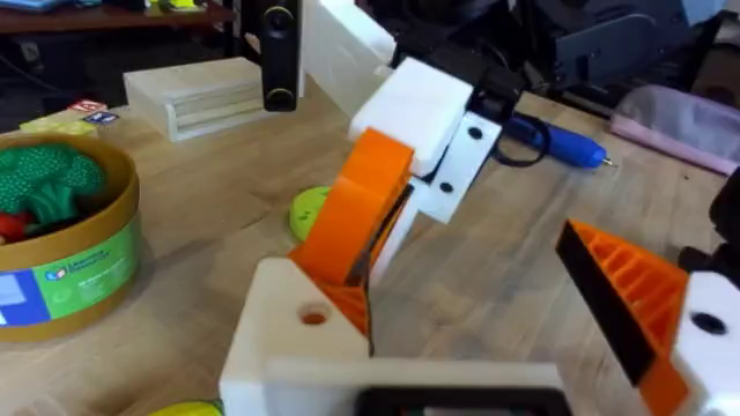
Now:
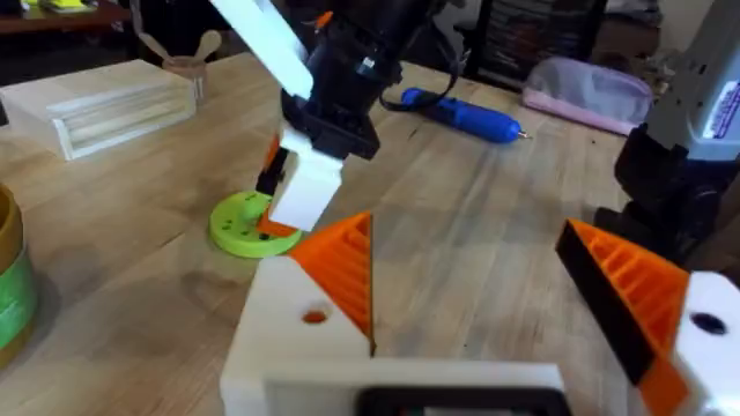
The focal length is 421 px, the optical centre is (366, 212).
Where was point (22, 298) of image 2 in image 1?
[129, 256]
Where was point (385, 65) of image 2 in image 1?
moved
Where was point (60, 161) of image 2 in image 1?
[166, 141]
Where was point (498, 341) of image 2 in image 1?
[560, 366]
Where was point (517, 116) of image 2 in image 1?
[602, 142]
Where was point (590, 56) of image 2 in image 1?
[692, 86]
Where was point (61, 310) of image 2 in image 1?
[156, 271]
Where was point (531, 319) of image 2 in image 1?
[597, 349]
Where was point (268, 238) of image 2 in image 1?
hidden
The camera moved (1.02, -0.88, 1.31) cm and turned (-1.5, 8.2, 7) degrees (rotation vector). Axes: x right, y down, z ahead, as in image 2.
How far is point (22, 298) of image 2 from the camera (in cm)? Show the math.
In image 1: (129, 256)
Lens distortion: small
Corrected for the turn = (129, 256) rotated by (1.5, -8.2, -7) degrees = (51, 284)
Parallax in x = 51 - 22 = 29 px
Pixels from centre = 51 - 366 = -315 px
Depth = (focal length × move right - pixels from centre × move ahead) / parallax = (421 × 1.02 - (-315) × 1.31) / 29 = (429.42 - (-412.65)) / 29 = 842.07 / 29 = 29.0 cm
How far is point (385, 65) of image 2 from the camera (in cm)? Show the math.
In image 1: it moved, so can't triangulate
Depth by eye ≈ 29.2 cm
